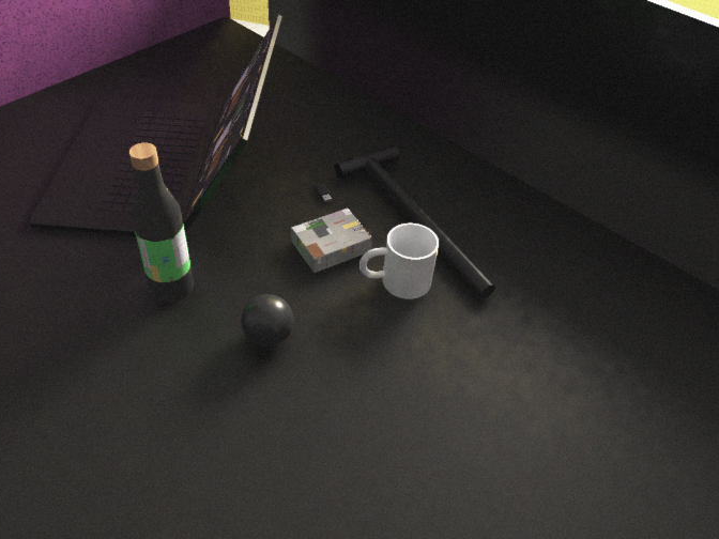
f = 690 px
**What's the range from the camera to the bottle at pixel (159, 229), in mm? No need to be exact. Just the number.**
831

**Is the ball at pixel (266, 320) farther from the camera than the surface at (25, 249)? Return a boolean.**
False

**Say whether the mug at pixel (402, 268) is located less than 420 mm from the camera that shot this. Return a boolean.**
False

**i need the depth for the box at pixel (331, 240)
Give it in mm. No need to be exact. Just the number.**
985

**Work out how far the surface at (419, 228) is from the camera's viewpoint. Give it in mm. No need to be exact. Just the number.**
946

